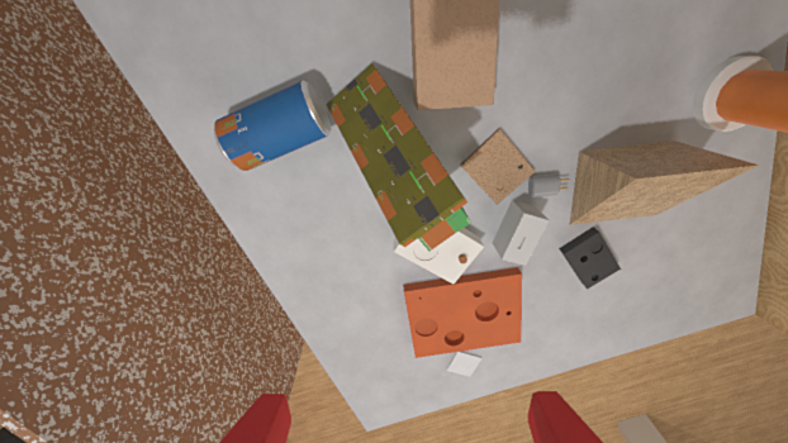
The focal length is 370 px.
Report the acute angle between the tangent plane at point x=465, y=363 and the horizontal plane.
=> 0 degrees.
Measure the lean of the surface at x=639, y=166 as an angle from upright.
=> 0 degrees.
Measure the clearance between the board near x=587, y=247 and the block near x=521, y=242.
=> 7 centimetres.
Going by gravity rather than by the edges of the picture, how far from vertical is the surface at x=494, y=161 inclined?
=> 90 degrees.
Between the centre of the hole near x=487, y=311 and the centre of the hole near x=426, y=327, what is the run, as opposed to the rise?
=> 11 centimetres.
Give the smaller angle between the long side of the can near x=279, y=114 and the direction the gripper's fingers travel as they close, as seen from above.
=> 21 degrees.
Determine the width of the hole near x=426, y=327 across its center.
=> 4 centimetres.
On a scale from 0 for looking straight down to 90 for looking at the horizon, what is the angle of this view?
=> 23 degrees.
